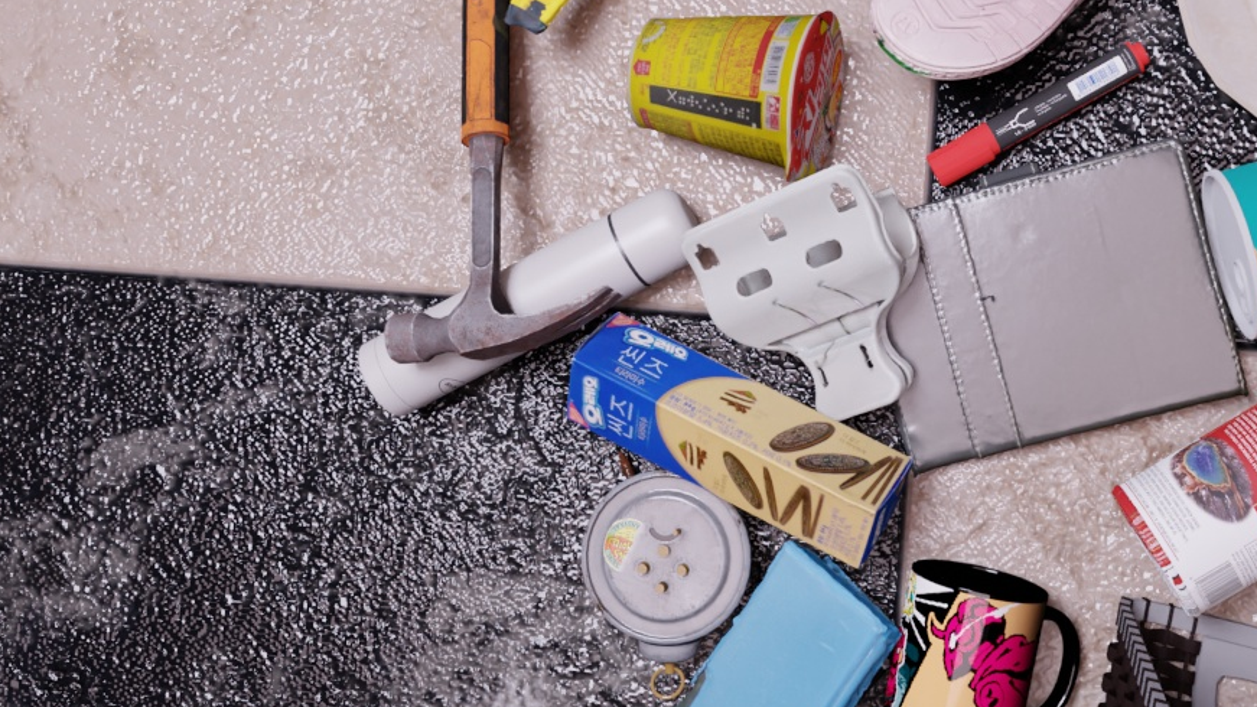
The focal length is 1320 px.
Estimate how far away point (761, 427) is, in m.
0.760
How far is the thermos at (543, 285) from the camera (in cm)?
82.6
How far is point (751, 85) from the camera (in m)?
0.749
